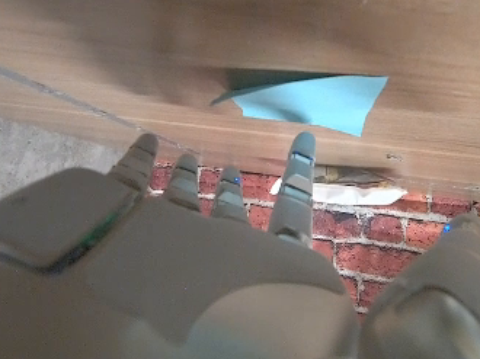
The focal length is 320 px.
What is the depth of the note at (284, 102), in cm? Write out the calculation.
True span: about 8.3 cm
Edges: (216, 99), (371, 106)
Span in the image = sqrt((371 - 216)^2 + (106 - 99)^2) = 155 px
Depth = focal length * true span / span in the image = 320 * 8.3 / 155 = 17.1 cm
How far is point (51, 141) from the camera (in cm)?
51.6
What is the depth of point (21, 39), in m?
0.143
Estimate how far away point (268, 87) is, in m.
0.149
